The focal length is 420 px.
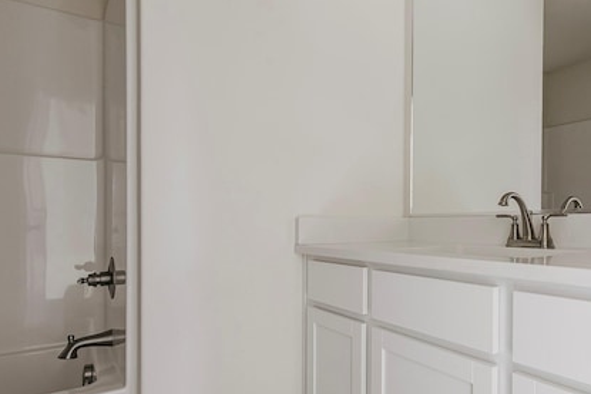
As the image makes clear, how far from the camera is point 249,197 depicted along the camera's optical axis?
1.51 metres

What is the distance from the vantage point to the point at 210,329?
1412 mm

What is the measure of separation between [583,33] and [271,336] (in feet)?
4.75

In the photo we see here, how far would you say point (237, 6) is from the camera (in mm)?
1543

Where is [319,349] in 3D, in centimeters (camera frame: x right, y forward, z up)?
(9, 147, -54)

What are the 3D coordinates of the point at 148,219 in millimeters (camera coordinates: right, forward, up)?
(-431, 1355, -75)

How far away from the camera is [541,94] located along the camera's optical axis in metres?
1.36

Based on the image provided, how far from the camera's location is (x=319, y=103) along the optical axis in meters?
1.67

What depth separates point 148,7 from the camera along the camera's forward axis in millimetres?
1404

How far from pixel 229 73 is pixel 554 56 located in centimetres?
109

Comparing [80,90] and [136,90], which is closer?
[136,90]

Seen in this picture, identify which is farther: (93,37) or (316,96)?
(93,37)

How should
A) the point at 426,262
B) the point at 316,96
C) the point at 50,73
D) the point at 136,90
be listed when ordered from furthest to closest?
the point at 50,73 → the point at 316,96 → the point at 136,90 → the point at 426,262

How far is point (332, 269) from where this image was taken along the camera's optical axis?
1400mm

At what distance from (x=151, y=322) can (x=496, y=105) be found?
1.41 m

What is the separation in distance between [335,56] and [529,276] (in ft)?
4.04

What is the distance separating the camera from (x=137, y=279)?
4.39ft

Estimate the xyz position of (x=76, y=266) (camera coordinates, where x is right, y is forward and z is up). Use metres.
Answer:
(-0.95, 2.01, -0.32)

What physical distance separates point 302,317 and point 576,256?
96cm

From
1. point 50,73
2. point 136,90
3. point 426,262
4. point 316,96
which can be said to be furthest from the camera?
point 50,73

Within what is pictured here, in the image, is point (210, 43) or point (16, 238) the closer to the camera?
point (210, 43)

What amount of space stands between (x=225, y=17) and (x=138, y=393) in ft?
4.04

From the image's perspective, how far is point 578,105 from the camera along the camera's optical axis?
1.23 meters
